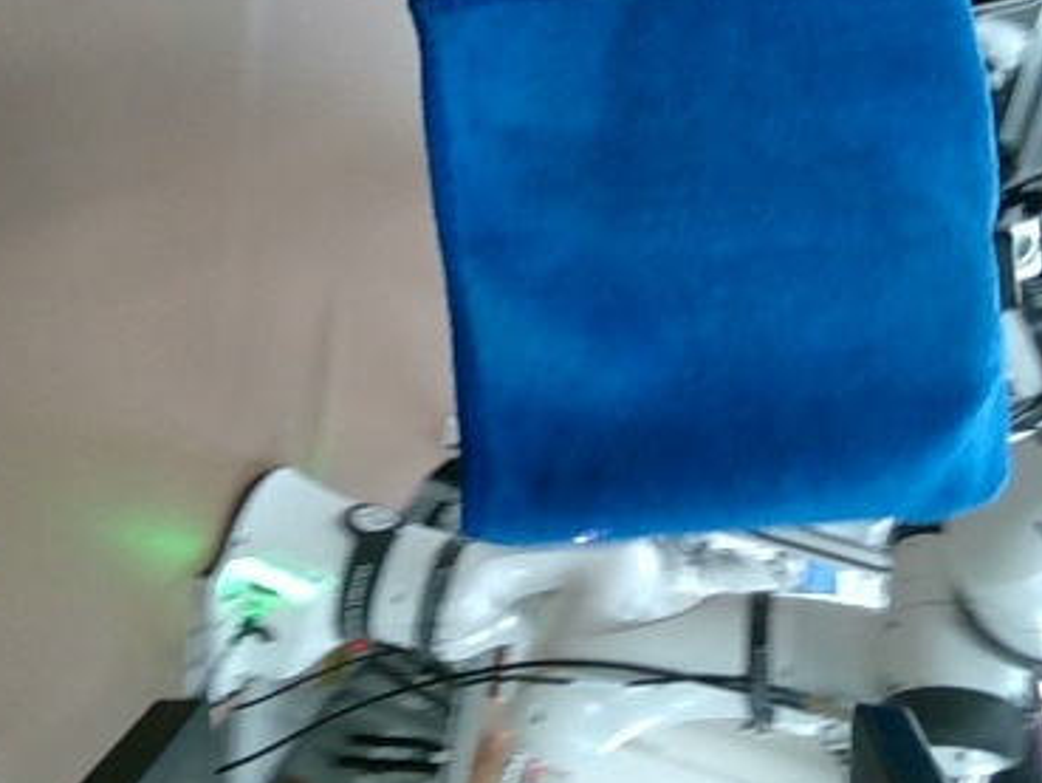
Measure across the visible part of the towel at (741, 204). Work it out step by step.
True size ~ 10.8 cm
Opposite edges: (438, 220), (996, 191)
Apparent size = sqrt((996 - 438)**2 + (220 - 191)**2) = 559 px
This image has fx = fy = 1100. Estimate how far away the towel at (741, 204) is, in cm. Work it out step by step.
Distance = focal length * true size / apparent size = 1100 * 10.8 / 559 = 21.3 cm
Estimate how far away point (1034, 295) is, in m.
0.50
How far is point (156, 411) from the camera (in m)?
0.79
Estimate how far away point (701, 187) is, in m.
0.21
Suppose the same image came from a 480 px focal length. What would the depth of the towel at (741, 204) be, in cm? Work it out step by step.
Distance = focal length * true size / apparent size = 480 * 10.8 / 559 = 9.3 cm
